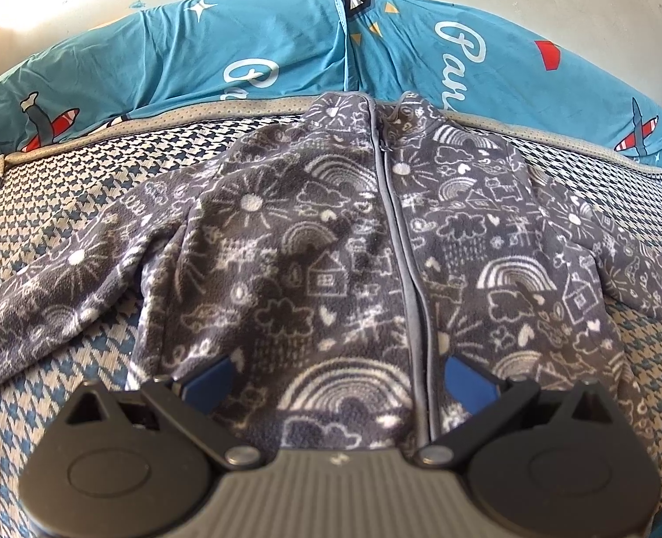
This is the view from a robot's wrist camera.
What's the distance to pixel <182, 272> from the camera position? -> 180 millimetres.
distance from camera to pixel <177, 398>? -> 80 millimetres.
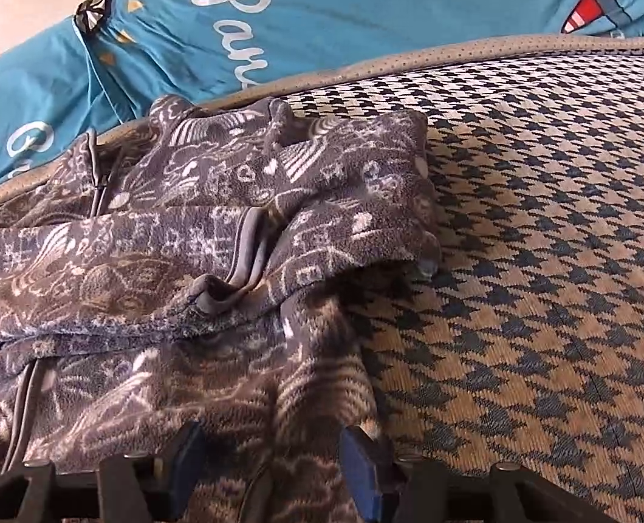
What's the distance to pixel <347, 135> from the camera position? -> 296 millimetres.
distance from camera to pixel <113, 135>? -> 465 millimetres.
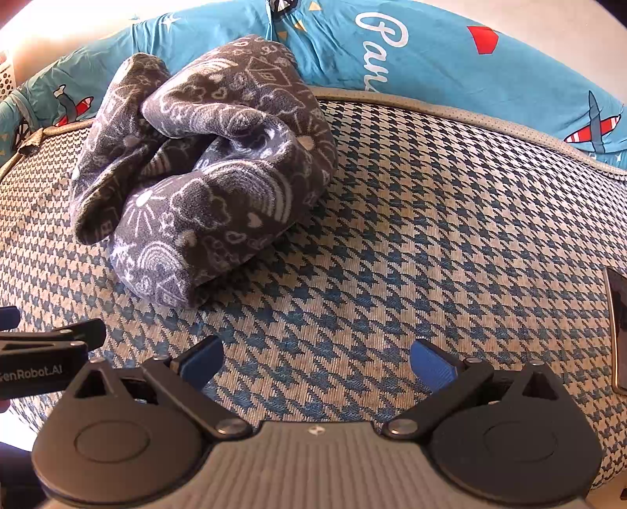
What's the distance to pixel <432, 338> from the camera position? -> 206 millimetres.
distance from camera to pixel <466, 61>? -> 332 millimetres.
